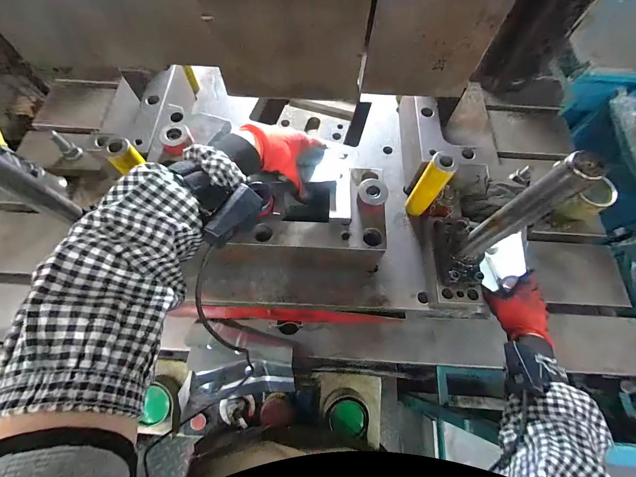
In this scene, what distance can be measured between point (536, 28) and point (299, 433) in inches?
28.02

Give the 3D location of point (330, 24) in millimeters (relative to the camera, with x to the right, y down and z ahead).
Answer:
(5, -92, 125)

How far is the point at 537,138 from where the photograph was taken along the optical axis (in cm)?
87.5

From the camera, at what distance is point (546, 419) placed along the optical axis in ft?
1.121

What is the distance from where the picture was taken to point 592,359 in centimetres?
59.4

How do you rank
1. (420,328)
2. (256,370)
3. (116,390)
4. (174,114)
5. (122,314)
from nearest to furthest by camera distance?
(116,390), (122,314), (174,114), (256,370), (420,328)

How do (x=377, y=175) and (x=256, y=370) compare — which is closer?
(x=377, y=175)

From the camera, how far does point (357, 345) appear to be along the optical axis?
0.597 metres

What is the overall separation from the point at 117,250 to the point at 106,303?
0.042m

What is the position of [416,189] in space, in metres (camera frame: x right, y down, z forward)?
(0.171, -0.085, 0.503)

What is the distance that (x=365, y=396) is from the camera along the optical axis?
57.7cm

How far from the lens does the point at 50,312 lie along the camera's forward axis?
0.639 feet

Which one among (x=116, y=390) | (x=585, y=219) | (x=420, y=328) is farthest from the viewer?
(x=585, y=219)

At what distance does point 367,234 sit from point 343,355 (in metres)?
0.299

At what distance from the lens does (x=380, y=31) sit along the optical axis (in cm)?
17.7

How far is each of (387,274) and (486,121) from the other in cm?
59.2

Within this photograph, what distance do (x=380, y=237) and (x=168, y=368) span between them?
51.7cm

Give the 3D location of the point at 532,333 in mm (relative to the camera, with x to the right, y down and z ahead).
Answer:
(338, 150, 458)

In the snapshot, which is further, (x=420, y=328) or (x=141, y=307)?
(x=420, y=328)

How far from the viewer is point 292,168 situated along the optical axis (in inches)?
15.85

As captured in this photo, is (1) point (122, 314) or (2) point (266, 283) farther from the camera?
(2) point (266, 283)

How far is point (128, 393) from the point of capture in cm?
20.1

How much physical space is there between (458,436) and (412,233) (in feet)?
2.498
